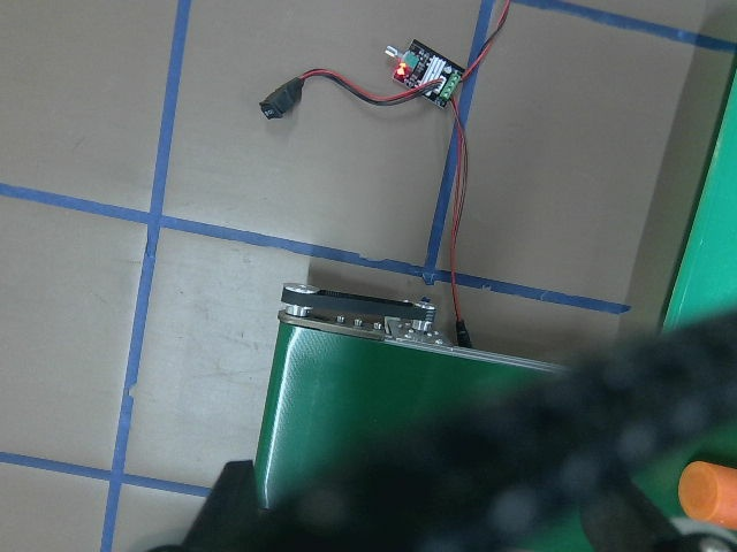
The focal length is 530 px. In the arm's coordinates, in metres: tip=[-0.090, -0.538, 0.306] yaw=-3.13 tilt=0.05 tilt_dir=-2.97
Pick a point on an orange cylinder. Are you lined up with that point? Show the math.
Orange cylinder: at (707, 485)
Spot straight below the gripper: (413, 469)
Gap right in the image ≈ 0.245 m
Gap up in the image ≈ -0.128 m
Image right, in the arm's axes = (cos(yaw), sin(yaw)) = (cos(-3.13), sin(-3.13)) = (-1.000, -0.012)
Image up, in the arm's axes = (-sin(yaw), cos(yaw)) = (0.012, -1.000)
Move = gap right × image right + gap up × image up = 0.245 × (-1.000, -0.012) + (-0.128) × (0.012, -1.000) = (-0.247, 0.125) m
New position = tip + move = (-0.090, -0.538) + (-0.247, 0.125) = (-0.337, -0.413) m
Length of the move = √((-0.247)² + 0.125²) = 0.277 m
Lined up (within 0.02 m)? 0.277 ≥ 0.02, so no
